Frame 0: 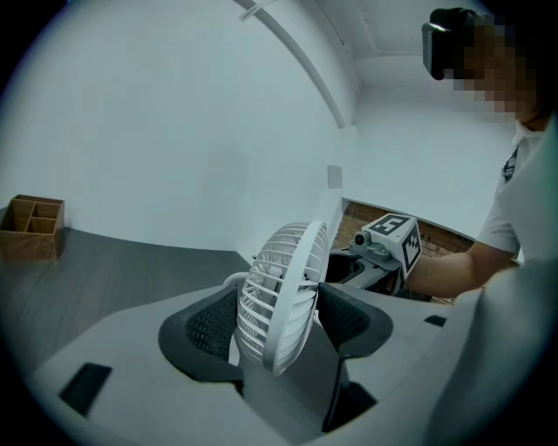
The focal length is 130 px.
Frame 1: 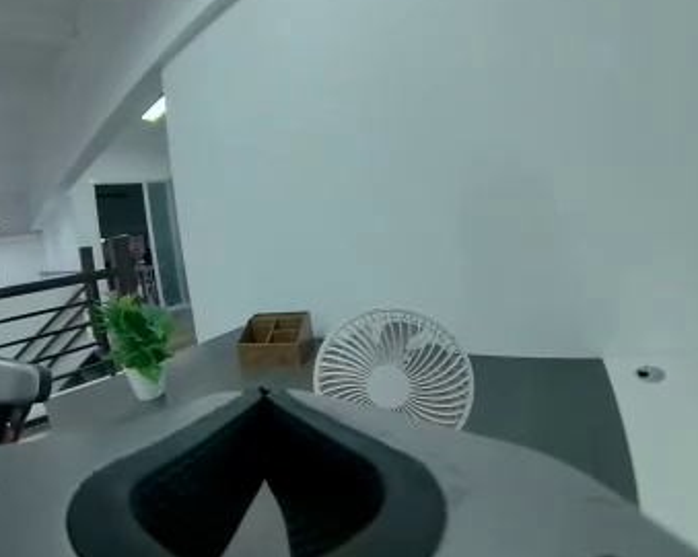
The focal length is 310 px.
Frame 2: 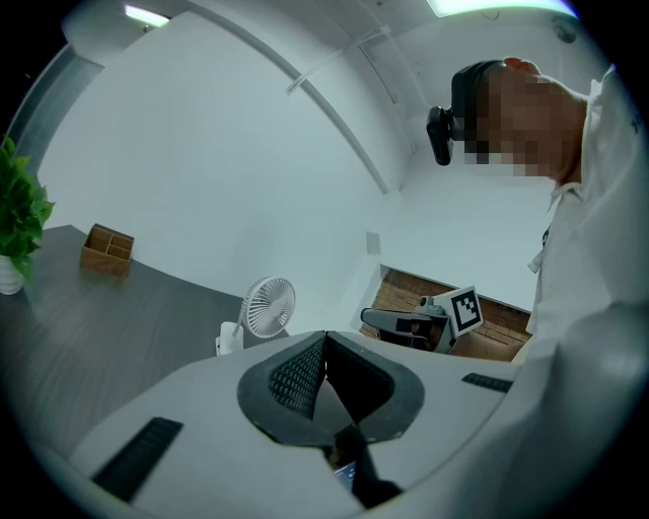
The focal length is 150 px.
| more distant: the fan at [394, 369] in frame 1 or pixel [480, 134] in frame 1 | pixel [480, 134] in frame 1 |
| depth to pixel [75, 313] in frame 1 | 264.2 cm |
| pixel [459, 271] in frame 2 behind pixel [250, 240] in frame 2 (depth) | 19.3 cm |
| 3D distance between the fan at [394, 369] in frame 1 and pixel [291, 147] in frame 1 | 88.2 cm |
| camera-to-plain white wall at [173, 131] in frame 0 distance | 36.8 cm |
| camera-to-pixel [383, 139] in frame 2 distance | 123.0 cm |
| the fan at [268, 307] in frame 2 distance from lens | 33.4 cm |
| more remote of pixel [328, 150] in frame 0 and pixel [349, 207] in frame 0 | pixel [349, 207] in frame 0 |
